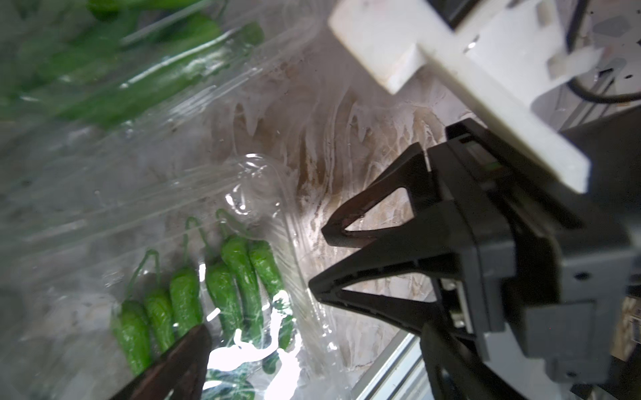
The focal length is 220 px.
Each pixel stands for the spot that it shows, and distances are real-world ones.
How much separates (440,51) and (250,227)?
14.6cm

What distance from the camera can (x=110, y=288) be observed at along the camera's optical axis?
5.43 inches

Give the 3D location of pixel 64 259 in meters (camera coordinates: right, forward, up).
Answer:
(-0.144, 0.128, -0.028)

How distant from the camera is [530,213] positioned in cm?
7.1

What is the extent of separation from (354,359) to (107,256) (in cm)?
22.0

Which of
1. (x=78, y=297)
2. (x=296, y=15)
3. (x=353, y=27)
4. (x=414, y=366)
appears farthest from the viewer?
(x=414, y=366)

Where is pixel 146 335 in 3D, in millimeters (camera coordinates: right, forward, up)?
(-105, 138, -74)

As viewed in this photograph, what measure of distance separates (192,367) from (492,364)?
0.11 metres

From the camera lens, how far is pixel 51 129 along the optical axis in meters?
0.12

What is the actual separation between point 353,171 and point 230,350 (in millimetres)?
162

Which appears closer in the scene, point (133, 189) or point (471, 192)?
point (471, 192)

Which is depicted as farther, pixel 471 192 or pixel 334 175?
pixel 334 175

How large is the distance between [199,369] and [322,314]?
13.2 centimetres

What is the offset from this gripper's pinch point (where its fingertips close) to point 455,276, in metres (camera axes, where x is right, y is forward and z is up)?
(0.045, -0.022, 0.029)

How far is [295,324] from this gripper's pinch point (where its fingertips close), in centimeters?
11.0

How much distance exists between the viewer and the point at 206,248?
15.8cm

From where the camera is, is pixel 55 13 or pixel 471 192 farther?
pixel 55 13

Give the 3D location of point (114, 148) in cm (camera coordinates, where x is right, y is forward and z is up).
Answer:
(-11.8, 13.1, 3.2)

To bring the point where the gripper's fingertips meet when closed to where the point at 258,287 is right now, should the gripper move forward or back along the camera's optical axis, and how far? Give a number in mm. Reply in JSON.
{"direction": "forward", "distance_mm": 66}

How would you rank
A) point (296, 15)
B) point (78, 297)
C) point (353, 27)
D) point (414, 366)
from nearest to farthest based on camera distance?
point (353, 27) → point (78, 297) → point (296, 15) → point (414, 366)

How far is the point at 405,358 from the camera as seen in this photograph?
0.848 feet

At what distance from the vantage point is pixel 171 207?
5.75 inches

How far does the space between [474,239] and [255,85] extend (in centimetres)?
15.5

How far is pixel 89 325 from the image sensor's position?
136 millimetres

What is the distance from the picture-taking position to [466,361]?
7.0cm

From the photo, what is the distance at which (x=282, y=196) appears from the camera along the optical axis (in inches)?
6.90

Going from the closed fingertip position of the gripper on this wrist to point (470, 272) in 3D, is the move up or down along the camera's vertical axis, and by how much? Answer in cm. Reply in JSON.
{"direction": "up", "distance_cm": 3.1}
